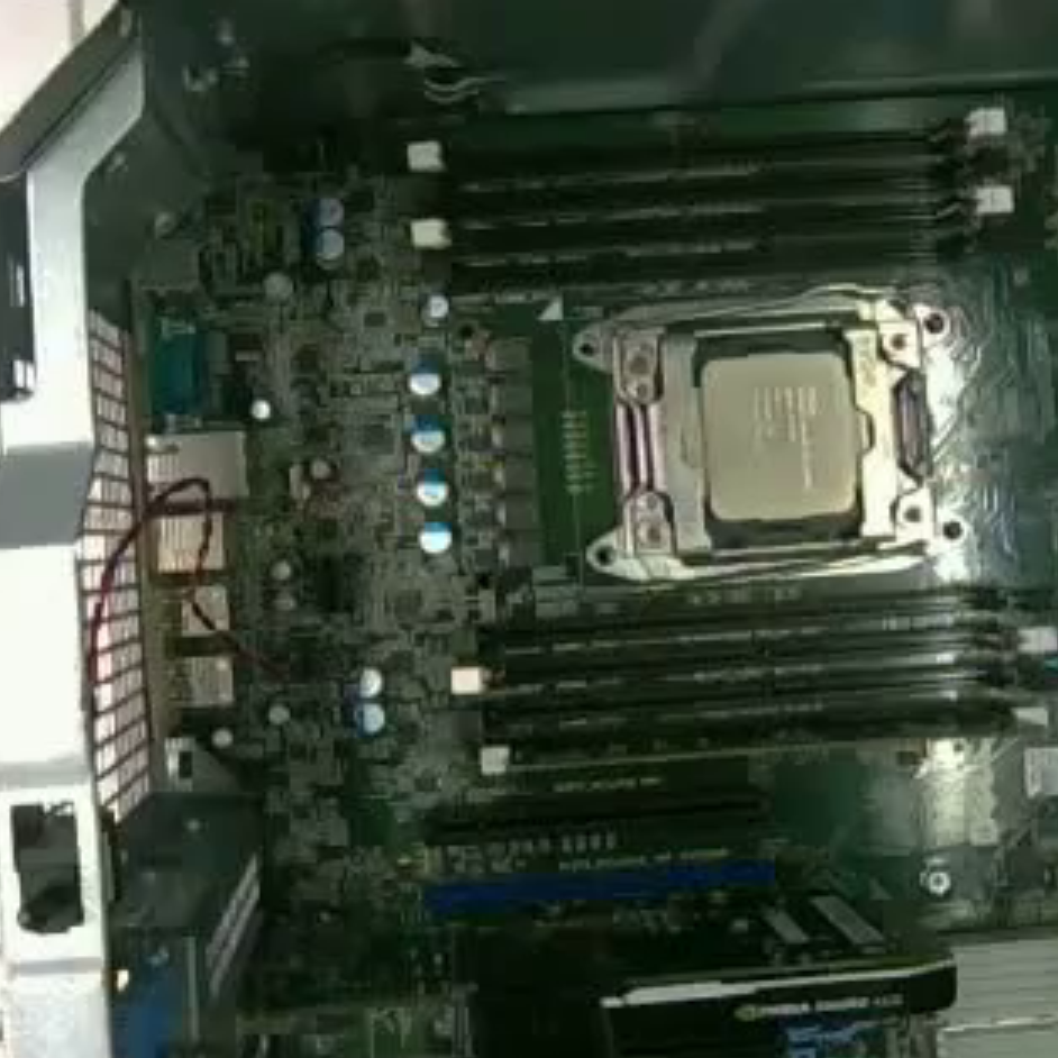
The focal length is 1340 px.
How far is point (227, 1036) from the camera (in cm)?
27.0
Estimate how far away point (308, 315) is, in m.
0.36
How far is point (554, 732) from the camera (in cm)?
35.2
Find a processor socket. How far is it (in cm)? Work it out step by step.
Pixel: (769, 416)
Endpoints: (616, 443), (929, 426)
Apparent size = sqrt((929 - 616)^2 + (443 - 426)^2) = 313 px
Physical size: about 8.4 cm
Depth = focal length * physical size / apparent size = 1340 * 8.4 / 313 = 36.0 cm
